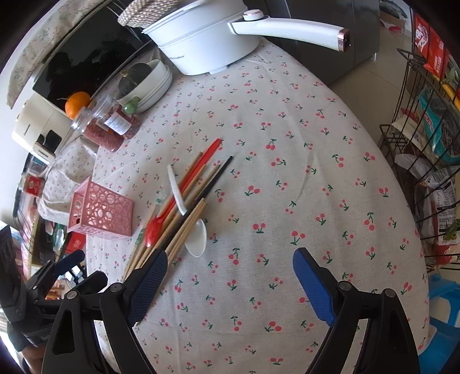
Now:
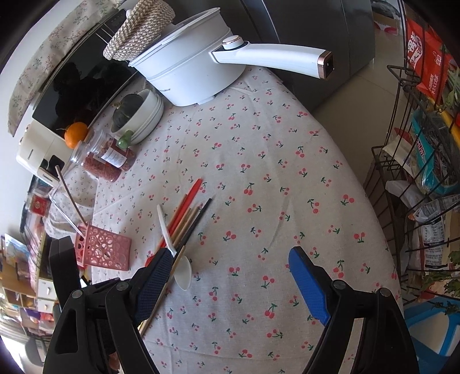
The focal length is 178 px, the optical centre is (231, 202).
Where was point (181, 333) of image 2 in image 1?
[192, 309]
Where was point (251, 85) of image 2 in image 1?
[265, 58]
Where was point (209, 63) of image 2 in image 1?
[226, 33]
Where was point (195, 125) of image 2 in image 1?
[208, 91]
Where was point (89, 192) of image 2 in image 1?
[86, 169]
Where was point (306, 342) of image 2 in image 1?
hidden
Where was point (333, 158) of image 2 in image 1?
[352, 121]
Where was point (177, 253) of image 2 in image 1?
[190, 212]
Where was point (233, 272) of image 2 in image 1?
[258, 229]
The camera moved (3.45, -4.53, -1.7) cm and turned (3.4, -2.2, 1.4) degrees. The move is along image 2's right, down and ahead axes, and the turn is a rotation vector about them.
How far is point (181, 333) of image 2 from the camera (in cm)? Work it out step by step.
Same point in image 1: (192, 309)
Lens distortion: too large to triangulate
Estimated depth ≈ 19.7 cm
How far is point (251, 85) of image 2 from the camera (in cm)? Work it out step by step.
Same point in image 1: (265, 58)
Lens distortion: too large to triangulate
Estimated depth ≈ 31.0 cm
